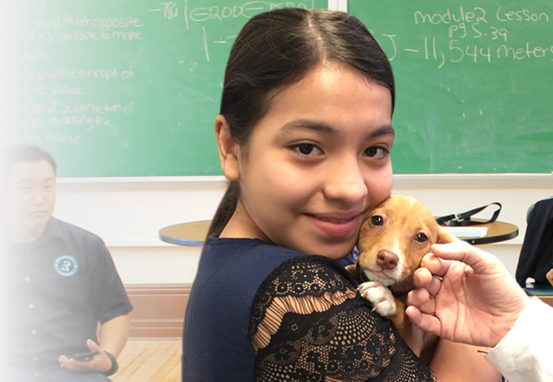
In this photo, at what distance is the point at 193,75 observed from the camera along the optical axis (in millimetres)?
3617

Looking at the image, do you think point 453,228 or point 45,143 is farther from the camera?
point 45,143

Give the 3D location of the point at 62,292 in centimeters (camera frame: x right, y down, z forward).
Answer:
(-95, 45, 238)

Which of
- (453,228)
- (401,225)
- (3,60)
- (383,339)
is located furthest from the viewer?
(3,60)

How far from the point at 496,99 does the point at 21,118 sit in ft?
10.3

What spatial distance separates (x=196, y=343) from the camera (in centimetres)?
77

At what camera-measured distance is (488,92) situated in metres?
3.62

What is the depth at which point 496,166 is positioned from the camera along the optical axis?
3.63m

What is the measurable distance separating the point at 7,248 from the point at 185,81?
168 cm

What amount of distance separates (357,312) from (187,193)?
3004 millimetres

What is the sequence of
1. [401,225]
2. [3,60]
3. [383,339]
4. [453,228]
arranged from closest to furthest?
[383,339] → [401,225] → [453,228] → [3,60]

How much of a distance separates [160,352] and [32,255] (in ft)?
4.62

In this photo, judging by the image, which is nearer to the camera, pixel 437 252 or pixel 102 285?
pixel 437 252

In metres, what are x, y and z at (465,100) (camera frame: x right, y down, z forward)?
(1.27, -0.61, 3.62)

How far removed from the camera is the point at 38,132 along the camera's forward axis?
358 cm

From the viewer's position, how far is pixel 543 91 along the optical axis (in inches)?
142

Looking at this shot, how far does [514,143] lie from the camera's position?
3.62 metres

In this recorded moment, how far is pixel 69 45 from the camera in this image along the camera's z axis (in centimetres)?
359

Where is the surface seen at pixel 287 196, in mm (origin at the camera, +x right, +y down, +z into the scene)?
(16, 8, 776)

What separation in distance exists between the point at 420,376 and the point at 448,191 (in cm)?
306

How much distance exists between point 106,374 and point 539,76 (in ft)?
10.5

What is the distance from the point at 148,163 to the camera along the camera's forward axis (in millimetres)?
3625

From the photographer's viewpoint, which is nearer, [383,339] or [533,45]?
[383,339]
